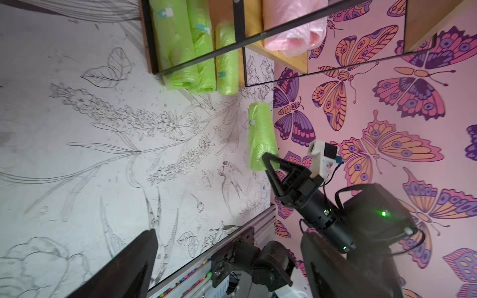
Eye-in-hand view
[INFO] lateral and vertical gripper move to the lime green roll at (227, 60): left 0.6 cm; up 8.0 cm
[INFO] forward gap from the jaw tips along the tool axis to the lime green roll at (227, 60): 32.6 cm
